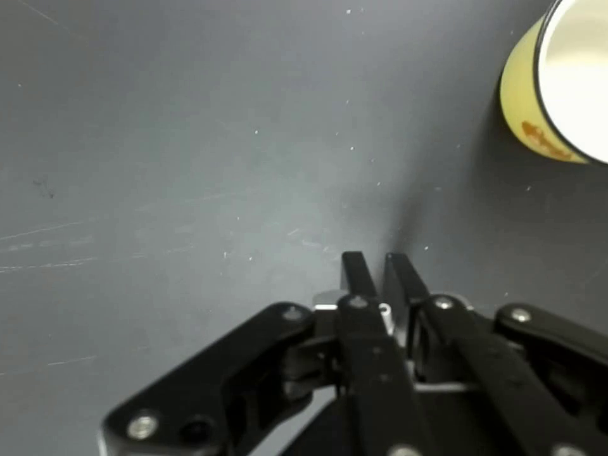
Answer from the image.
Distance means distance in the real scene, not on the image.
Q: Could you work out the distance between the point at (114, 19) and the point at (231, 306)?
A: roughly 8.6 inches
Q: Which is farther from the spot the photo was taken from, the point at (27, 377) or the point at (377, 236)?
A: the point at (27, 377)
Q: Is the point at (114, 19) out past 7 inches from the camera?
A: yes
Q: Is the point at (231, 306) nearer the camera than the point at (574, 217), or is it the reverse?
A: the point at (574, 217)
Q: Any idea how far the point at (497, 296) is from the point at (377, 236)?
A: roughly 3.4 inches
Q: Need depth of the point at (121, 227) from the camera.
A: roughly 13.5 inches
